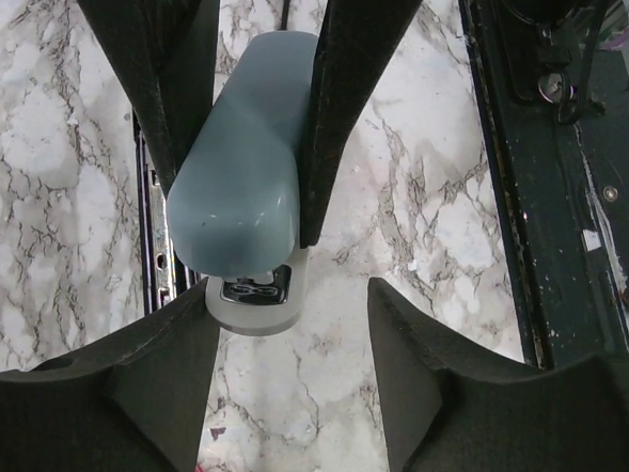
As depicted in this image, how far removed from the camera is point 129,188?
0.949 ft

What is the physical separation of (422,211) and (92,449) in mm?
277

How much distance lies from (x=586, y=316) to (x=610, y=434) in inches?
12.81

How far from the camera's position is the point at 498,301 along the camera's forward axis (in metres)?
0.299

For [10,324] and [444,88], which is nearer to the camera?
[10,324]

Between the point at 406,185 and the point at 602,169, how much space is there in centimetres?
16.7

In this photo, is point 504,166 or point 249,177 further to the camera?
point 504,166

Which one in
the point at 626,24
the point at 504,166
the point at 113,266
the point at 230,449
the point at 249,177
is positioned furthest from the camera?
the point at 626,24

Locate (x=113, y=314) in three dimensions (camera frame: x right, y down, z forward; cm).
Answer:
(-12.8, 5.0, 26.6)

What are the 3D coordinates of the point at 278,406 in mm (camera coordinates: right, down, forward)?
(-23, 107, 263)

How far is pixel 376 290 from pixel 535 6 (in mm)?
340

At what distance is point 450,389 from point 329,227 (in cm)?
23.9

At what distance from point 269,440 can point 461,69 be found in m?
0.320

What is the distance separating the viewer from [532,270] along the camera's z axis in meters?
0.311

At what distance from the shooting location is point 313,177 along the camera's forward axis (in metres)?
0.101

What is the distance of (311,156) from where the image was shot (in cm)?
9.6

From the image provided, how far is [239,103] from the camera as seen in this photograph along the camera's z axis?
11.5 cm

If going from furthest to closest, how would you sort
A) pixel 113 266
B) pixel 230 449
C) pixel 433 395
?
pixel 113 266 > pixel 230 449 > pixel 433 395

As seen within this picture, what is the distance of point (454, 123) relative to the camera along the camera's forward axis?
0.335 m

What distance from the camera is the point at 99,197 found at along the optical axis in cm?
28.5

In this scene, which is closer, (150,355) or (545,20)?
(150,355)

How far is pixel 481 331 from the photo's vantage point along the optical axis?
0.957 feet

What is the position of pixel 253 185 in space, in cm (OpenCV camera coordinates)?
(-1.3, -1.1, 9.3)
